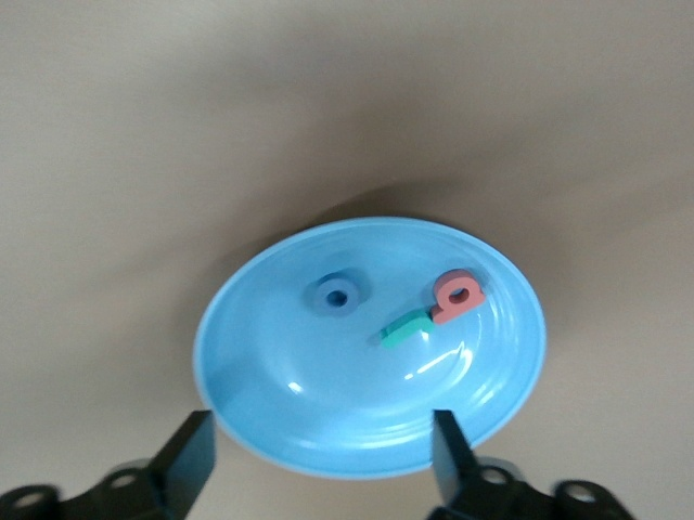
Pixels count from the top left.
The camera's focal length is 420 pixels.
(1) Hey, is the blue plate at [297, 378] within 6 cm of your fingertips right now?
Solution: no
